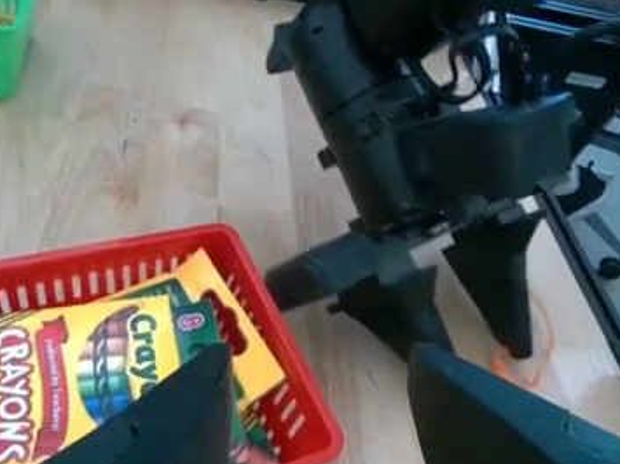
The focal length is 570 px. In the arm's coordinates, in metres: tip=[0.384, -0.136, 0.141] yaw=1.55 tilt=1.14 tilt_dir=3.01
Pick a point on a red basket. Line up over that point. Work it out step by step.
Red basket: pixel (56, 389)
Spot straight below the gripper: below the picture
Gap right in the picture ≈ -0.064 m
Gap up in the picture ≈ 0.043 m
Picture right, in the arm's axes = (cos(yaw), sin(yaw)) = (cos(1.55), sin(1.55)) = (0.021, 1.000)
Picture up, in the arm's axes = (-sin(yaw), cos(yaw)) = (-1.000, 0.021)
Move = gap right * picture right + gap up * picture up = -0.064 * (0.021, 1.000) + 0.043 * (-1.000, 0.021) = (-0.044, -0.063) m
New position = tip + move = (0.384, -0.136) + (-0.044, -0.063) = (0.340, -0.199) m
Distance to move = sqrt((-0.044)^2 + (-0.063)^2) = 0.077 m
Lined up before moving (within 0.02 m)? 0.077 >= 0.02, so no
